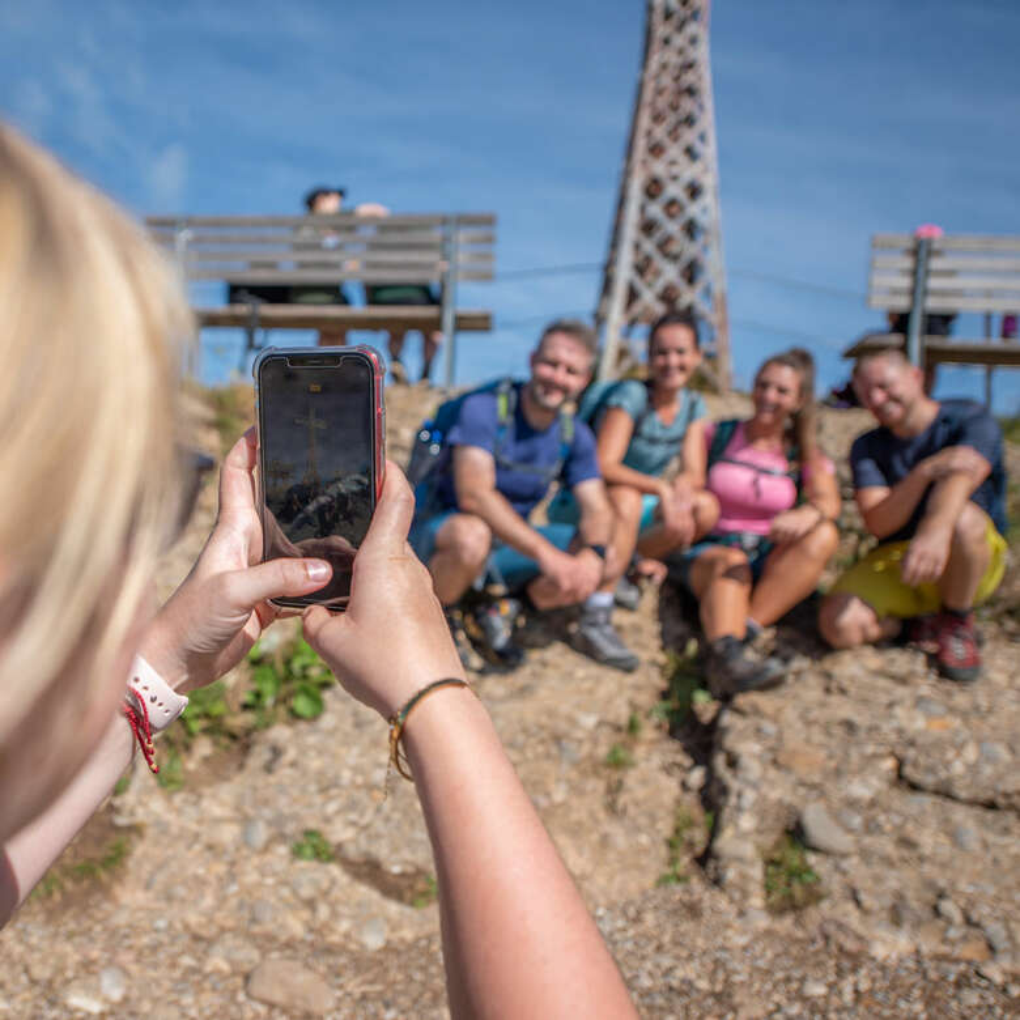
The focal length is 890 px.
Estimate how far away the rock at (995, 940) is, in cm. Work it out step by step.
Edges: (989, 921), (1002, 955)
Physical span ≈ 12.2 cm
Span in pixels = √((1002 - 989)² + (955 - 921)²) = 36 px
Depth = focal length · physical span / span in pixels = 890 · 12.2 / 36 = 301.6 cm
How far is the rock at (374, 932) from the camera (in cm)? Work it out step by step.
Edges: (372, 917), (372, 951)
Physical span ≈ 12.0 cm
Span in pixels = 951 - 917 = 34 px
Depth = focal length · physical span / span in pixels = 890 · 12.0 / 34 = 314.1 cm
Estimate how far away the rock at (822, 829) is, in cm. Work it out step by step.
Edges: (804, 807), (848, 854)
Physical span ≈ 25.7 cm
Span in pixels = √((848 - 804)² + (854 - 807)²) = 64 px
Depth = focal length · physical span / span in pixels = 890 · 25.7 / 64 = 357.4 cm
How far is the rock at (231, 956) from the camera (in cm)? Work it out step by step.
Edges: (208, 956), (261, 957)
Physical span ≈ 18.0 cm
Span in pixels = √((261 - 208)² + (957 - 956)²) = 53 px
Depth = focal length · physical span / span in pixels = 890 · 18.0 / 53 = 302.3 cm
